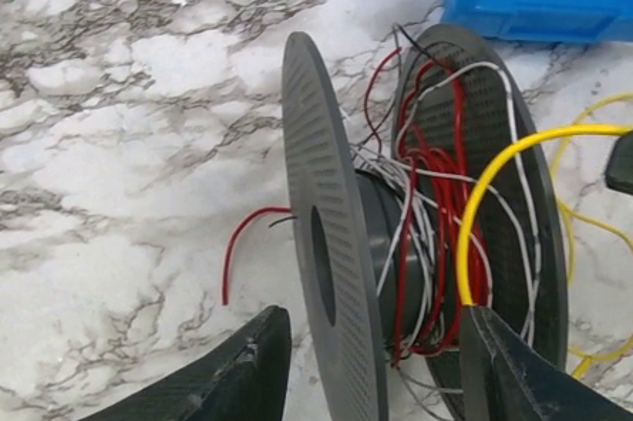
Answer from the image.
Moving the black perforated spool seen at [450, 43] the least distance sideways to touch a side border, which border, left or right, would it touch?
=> right
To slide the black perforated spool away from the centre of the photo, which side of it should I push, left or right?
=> left
